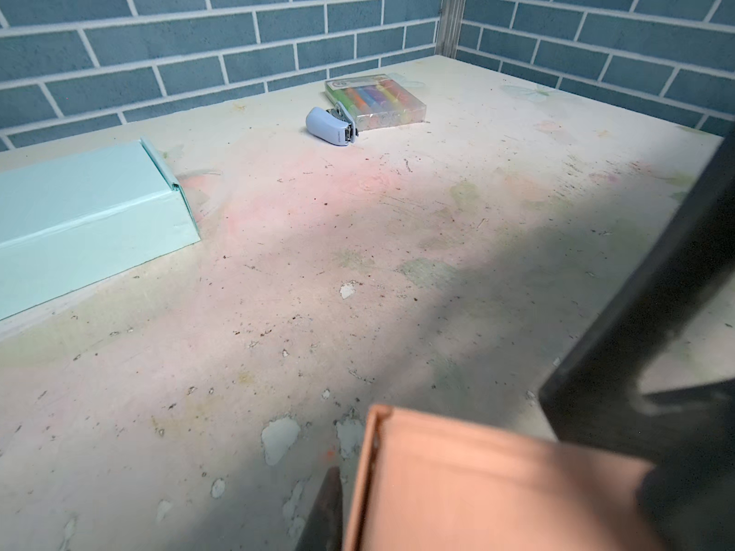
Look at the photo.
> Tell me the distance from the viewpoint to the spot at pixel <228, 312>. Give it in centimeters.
20.4
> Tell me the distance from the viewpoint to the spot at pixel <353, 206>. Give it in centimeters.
29.5
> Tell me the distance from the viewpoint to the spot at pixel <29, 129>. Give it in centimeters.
38.8
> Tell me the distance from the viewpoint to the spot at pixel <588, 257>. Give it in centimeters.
25.4
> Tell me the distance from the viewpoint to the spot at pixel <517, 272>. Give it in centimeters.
24.0
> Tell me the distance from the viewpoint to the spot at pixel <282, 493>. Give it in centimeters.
13.3
